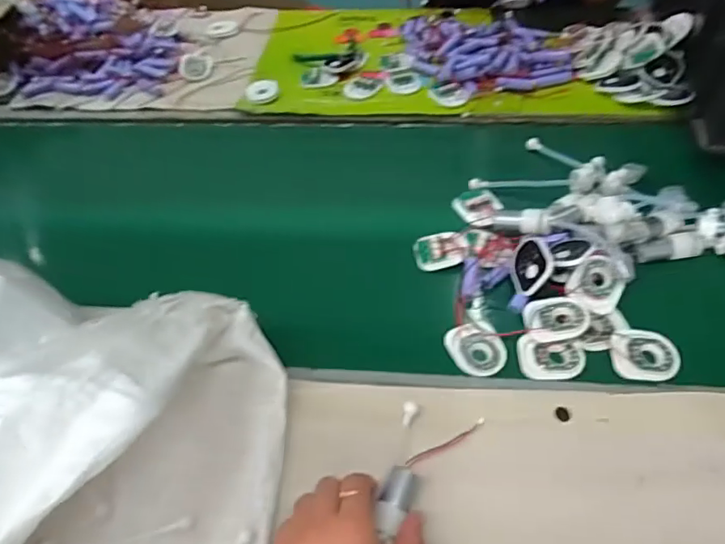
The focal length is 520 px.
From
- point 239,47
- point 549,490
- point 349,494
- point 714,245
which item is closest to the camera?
point 349,494

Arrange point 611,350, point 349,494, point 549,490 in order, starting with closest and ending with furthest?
point 349,494, point 549,490, point 611,350

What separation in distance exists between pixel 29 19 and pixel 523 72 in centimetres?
80.5

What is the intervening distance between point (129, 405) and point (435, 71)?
2.228 feet

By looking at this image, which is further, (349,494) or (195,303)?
(195,303)

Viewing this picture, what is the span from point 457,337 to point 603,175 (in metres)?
0.28

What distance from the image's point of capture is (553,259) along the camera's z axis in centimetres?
50.7

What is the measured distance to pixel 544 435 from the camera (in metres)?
0.44

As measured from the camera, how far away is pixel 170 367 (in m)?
0.35

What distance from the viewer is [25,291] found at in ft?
1.26

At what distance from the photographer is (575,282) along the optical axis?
0.52 meters

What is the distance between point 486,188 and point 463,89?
206mm

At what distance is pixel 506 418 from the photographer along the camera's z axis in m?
0.45

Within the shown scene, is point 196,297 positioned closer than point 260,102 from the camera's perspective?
Yes

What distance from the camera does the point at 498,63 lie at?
2.556ft

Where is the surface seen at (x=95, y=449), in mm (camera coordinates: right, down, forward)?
(-146, 97, 283)

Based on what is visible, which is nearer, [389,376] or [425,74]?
[389,376]

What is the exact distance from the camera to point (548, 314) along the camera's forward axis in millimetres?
508

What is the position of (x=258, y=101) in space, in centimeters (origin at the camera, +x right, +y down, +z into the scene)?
(-16.0, -26.2, 79.3)

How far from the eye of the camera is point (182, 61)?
0.88 m

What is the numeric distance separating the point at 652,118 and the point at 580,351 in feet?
1.30

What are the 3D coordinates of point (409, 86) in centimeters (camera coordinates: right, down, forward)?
(7.3, -28.6, 79.4)

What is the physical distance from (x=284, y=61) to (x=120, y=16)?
0.31 meters
